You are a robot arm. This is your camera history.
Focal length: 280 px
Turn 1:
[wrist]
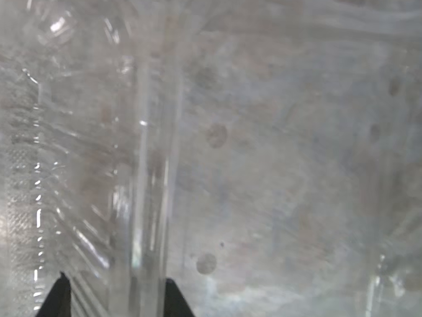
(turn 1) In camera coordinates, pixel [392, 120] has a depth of 15.4 centimeters.
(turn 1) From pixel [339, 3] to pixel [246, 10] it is 4.0 centimeters.
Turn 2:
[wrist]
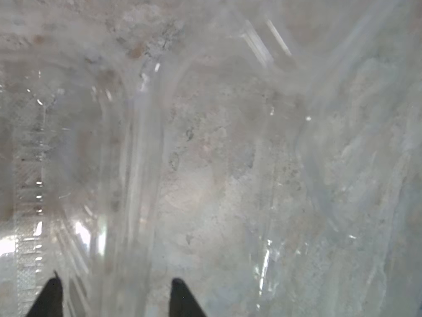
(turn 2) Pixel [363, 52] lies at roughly 21.2 centimeters from the camera.
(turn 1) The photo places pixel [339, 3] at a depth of 13.2 centimeters.
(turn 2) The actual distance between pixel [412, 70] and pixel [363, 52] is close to 5.6 centimeters.
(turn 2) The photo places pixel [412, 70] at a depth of 24.8 centimeters.
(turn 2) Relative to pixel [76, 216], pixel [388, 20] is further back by 9.4 centimeters.
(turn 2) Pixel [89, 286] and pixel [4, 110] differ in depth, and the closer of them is pixel [4, 110].
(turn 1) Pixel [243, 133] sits 12.8 centimeters from the camera.
